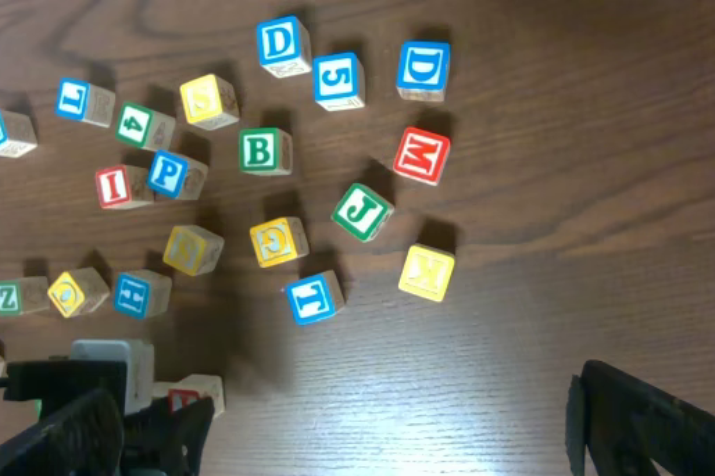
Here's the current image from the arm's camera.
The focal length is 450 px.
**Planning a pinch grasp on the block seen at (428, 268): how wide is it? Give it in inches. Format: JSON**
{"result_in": 1.2}

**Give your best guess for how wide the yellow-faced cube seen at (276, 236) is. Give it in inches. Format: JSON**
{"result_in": 1.5}

